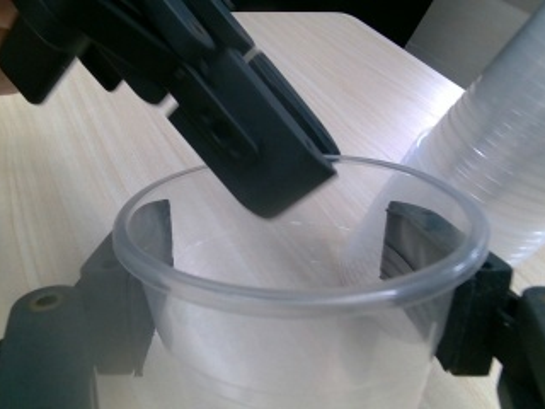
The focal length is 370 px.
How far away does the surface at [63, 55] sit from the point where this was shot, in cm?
9.1 cm
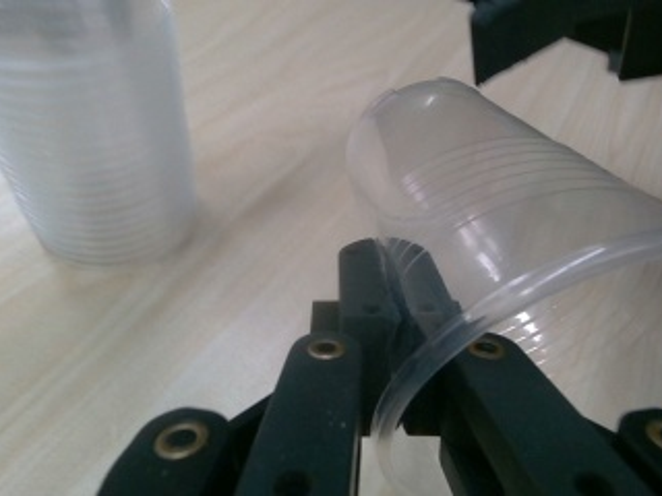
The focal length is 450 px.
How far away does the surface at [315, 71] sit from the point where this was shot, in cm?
31.9 cm
